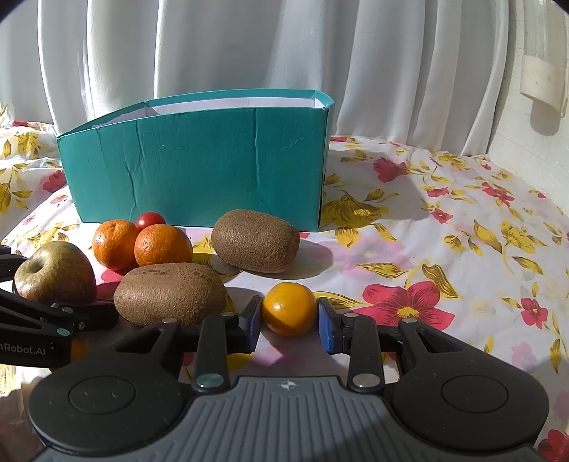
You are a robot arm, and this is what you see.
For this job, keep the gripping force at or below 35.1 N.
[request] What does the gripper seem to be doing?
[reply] Picking up a small fruit
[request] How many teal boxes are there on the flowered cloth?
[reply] One
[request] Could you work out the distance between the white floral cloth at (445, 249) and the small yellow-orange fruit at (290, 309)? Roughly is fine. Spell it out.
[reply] eighteen centimetres
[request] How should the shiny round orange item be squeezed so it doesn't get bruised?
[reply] Gently
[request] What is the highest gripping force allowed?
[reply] 35.1 N
